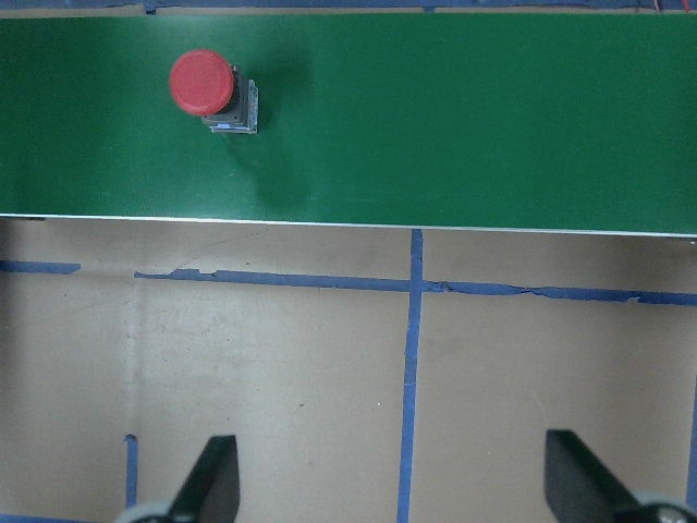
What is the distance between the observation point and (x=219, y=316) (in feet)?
1.472

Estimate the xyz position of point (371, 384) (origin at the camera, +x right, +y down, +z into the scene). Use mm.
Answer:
(18, 106, 439)

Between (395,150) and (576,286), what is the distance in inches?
7.66

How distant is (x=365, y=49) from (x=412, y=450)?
0.327 m

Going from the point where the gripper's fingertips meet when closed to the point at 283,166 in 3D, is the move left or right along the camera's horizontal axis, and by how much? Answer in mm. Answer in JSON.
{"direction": "left", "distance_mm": 60}

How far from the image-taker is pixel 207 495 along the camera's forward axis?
0.115m

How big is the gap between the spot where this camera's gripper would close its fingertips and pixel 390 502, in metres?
0.321

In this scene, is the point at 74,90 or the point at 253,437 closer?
the point at 74,90

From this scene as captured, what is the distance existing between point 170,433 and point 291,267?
0.187 metres

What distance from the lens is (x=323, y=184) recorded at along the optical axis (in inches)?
14.28

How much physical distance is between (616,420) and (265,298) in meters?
0.315

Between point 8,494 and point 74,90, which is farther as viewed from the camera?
point 8,494

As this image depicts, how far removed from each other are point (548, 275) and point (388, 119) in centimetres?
18.9

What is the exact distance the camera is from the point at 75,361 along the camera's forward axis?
46.2cm

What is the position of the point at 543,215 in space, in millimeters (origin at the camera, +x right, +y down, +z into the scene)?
(133, -32, 349)

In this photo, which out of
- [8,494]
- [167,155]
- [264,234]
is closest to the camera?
[167,155]

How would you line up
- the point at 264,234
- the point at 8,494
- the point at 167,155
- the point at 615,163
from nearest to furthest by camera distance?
1. the point at 615,163
2. the point at 167,155
3. the point at 264,234
4. the point at 8,494

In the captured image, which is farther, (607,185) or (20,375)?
(20,375)

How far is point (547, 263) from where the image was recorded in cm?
42.2

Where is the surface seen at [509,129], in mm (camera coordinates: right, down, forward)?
(110, -92, 352)

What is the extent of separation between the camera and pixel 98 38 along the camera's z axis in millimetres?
375

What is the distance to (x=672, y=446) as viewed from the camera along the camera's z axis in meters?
0.419

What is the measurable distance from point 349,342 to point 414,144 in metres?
0.180

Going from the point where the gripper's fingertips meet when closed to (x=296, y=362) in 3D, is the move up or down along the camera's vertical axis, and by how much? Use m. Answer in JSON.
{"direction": "down", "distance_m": 0.031}

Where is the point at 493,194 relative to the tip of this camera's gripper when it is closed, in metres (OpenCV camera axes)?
(0.088, -0.104, 0.192)

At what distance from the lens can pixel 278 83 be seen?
36.5 cm

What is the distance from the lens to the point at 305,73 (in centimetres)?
36.4
